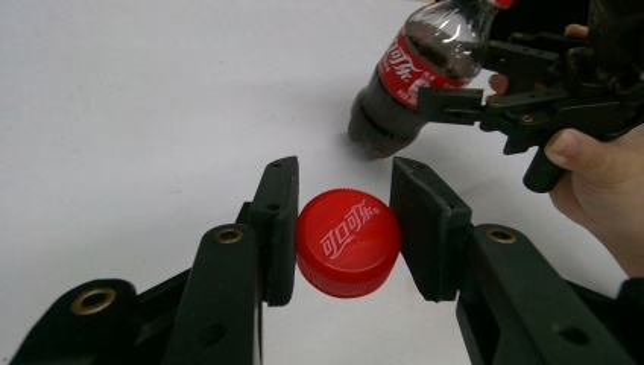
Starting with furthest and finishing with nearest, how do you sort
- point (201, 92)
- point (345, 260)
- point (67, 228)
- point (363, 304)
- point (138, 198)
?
point (201, 92) > point (363, 304) > point (138, 198) > point (67, 228) > point (345, 260)

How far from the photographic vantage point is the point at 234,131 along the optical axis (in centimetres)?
26.2

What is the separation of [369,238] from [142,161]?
19.1 cm

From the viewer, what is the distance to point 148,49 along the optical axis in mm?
265

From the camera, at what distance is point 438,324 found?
0.830 feet

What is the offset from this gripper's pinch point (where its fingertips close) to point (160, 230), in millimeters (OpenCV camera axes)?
(-112, 28, 96)

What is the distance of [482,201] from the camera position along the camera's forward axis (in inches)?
13.45

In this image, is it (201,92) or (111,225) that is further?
(201,92)

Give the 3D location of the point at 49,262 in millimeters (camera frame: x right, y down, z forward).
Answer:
(-148, 43, 177)

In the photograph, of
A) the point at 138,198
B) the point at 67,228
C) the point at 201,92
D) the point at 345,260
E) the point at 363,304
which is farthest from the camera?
the point at 201,92

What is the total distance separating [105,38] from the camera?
0.254 metres

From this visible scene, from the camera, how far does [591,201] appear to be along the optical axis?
23.1 centimetres

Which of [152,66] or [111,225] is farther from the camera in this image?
[152,66]

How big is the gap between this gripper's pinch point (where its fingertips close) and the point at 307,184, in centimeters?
15.6

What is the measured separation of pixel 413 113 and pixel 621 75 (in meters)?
0.121

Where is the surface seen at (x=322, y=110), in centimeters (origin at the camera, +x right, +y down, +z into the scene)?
(0.0, -6.8, 31.1)

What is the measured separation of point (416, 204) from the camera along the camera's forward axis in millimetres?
91

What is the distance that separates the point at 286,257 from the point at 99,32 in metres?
0.274

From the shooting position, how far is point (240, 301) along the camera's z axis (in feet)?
0.185

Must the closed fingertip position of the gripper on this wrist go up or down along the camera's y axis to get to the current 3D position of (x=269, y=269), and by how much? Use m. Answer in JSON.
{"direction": "down", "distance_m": 0.019}

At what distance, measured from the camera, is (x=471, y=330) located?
0.073m

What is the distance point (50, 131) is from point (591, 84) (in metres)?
0.336

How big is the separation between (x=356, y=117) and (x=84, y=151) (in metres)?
0.194

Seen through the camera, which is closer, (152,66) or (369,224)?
(369,224)

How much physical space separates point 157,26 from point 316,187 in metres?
0.193

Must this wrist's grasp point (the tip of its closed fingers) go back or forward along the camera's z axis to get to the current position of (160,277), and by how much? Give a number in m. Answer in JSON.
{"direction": "forward", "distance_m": 0.083}

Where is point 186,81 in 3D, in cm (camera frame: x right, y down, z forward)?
(-11.0, -8.2, 26.5)
